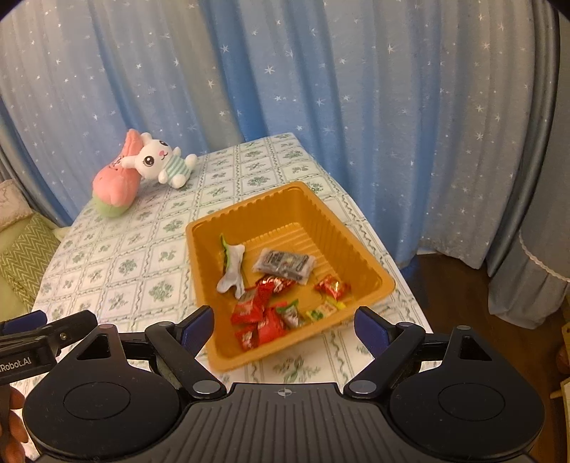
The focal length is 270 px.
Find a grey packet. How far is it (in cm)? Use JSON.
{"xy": [285, 265], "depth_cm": 37.0}
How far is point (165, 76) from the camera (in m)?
0.695
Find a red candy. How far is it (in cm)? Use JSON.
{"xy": [333, 287], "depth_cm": 33.2}
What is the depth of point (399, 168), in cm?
84.1
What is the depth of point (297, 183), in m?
0.442
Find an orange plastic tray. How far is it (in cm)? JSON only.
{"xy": [356, 249], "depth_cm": 31.2}
